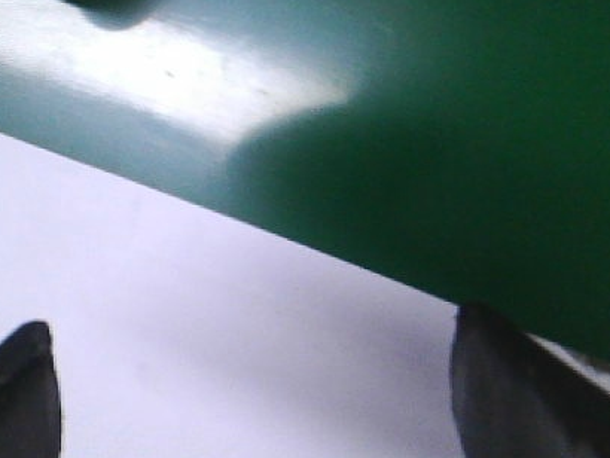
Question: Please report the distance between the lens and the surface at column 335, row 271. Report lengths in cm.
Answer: Its depth is about 29.1cm.

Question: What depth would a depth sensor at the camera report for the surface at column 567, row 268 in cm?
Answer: That's 21.8cm.

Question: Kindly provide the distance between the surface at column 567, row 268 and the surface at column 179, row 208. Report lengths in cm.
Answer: Looks like 14.4cm.

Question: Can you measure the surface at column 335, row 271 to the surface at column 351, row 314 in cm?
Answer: Just about 1.8cm.

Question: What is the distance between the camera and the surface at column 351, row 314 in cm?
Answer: Depth: 29.3cm.

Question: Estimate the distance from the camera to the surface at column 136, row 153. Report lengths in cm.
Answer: Approximately 21.5cm.

